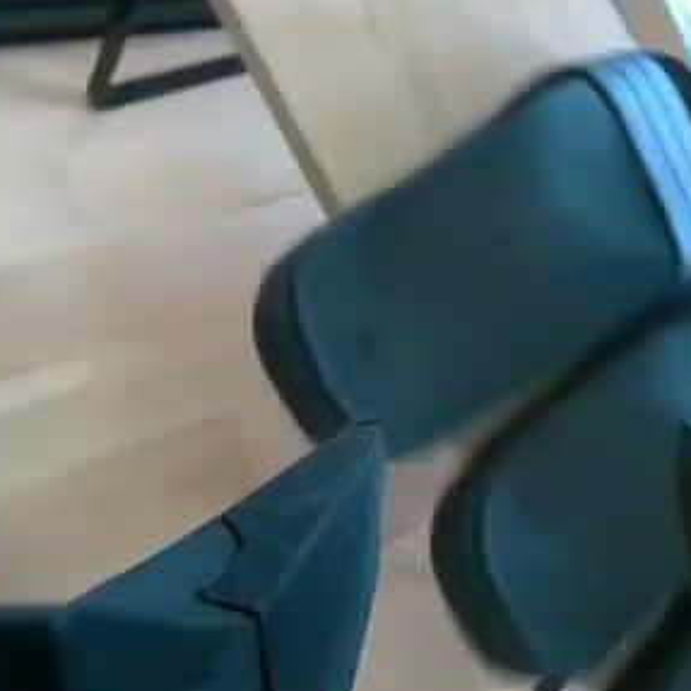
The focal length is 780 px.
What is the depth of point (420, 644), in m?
0.398
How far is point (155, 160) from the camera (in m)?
0.386
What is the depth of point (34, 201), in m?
0.349
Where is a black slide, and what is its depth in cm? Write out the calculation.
Pixel: (451, 292)
Edges: (436, 160), (572, 364)
Size in pixels = sqrt((572 - 436)^2 + (364 - 160)^2) = 245 px
Real size: about 8.3 cm
Distance from the camera = focal length * real size / size in pixels = 780 * 8.3 / 245 = 26.4 cm
